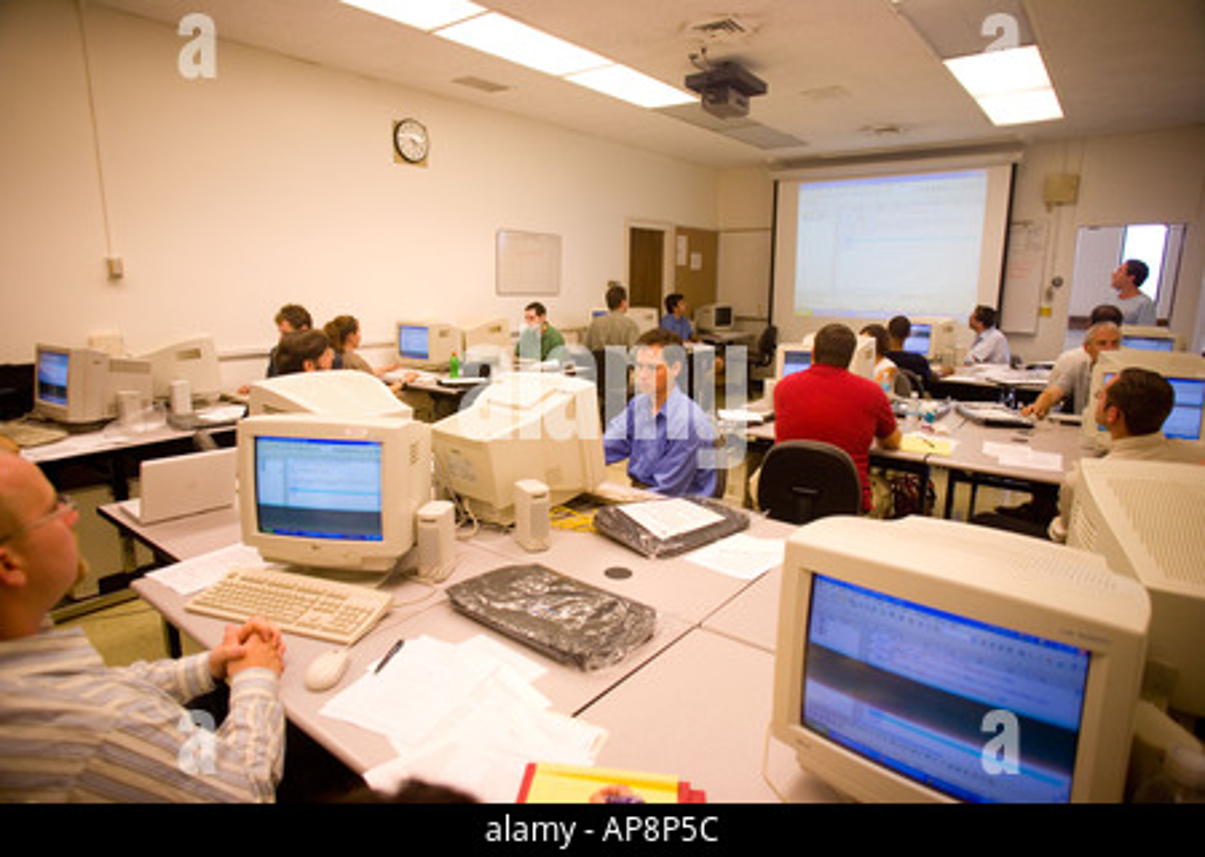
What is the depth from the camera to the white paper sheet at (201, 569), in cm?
180.1
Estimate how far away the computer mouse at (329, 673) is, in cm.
131.4
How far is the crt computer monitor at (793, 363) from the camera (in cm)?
410.5
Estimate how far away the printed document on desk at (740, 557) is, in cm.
193.4
